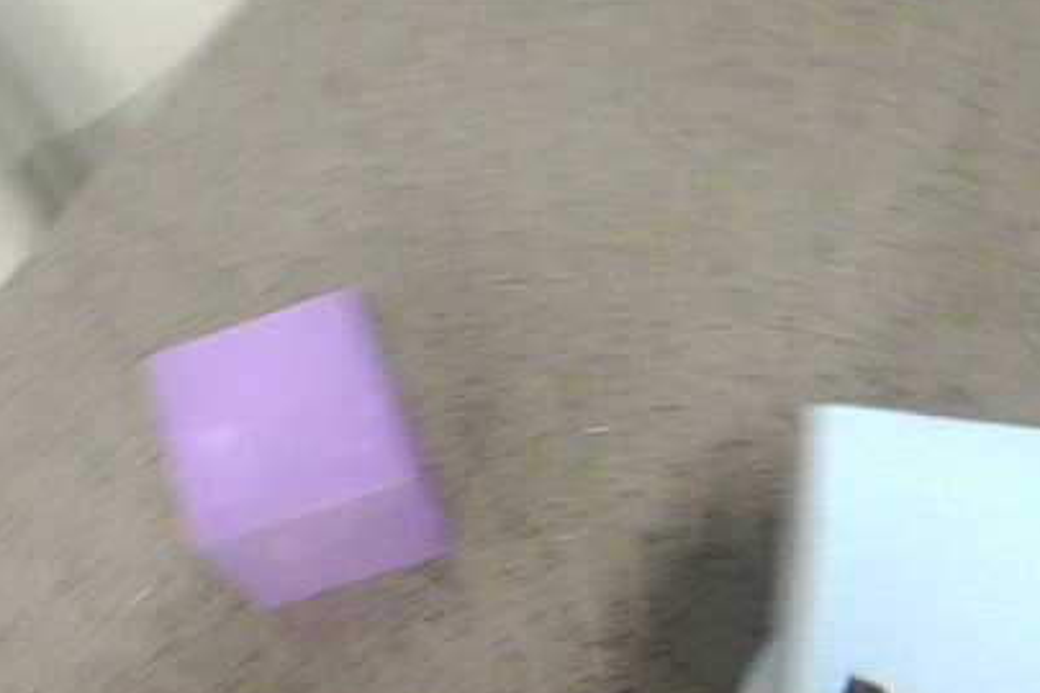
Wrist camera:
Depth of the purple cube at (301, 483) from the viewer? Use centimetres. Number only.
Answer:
31.3
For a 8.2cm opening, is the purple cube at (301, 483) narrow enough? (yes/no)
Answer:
yes
